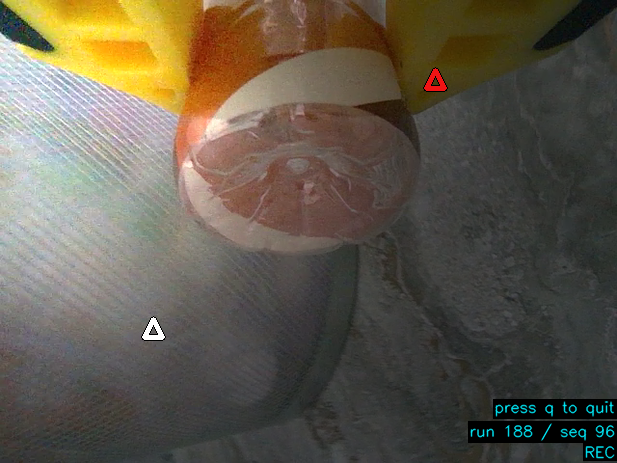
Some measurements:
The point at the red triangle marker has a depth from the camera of 7 cm.
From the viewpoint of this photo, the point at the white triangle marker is 16 cm away.
